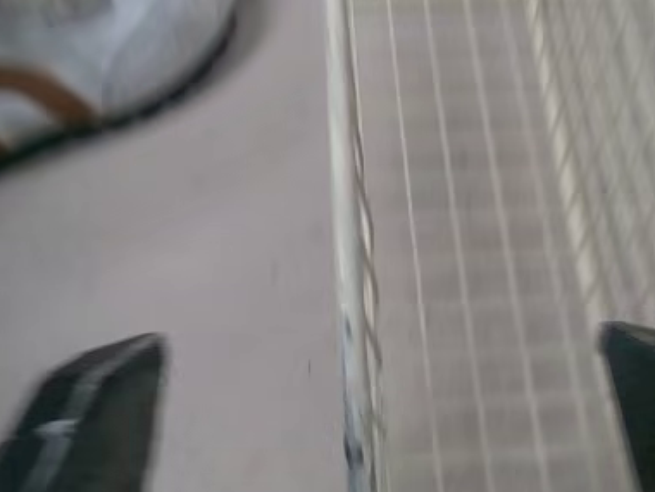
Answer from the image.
What's the camera's distance to the point at (535,214), in cm? No need to be exact. Number only.
=> 21
What distance separates the point at (19,16) from the camera, in cm? No need to be exact. Number only.
=> 19
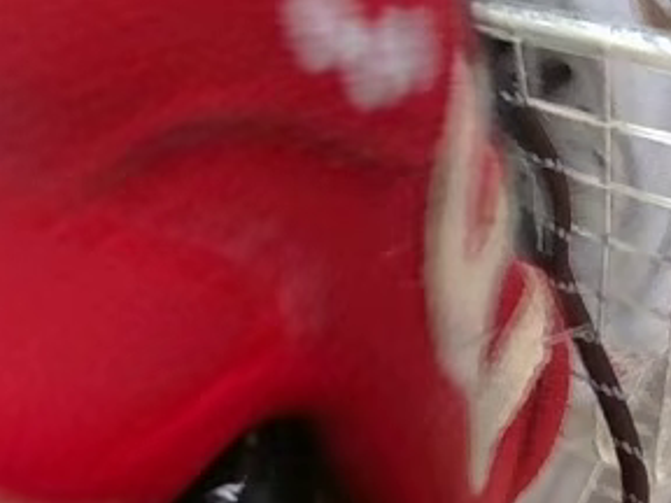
What's the camera's distance to the red shoe seen at (119,173), in cm? No need to be exact. Number only.
=> 6
What distance separates the point at (194,464) from the camera, in cm? No need to be exact. Number only.
=> 7
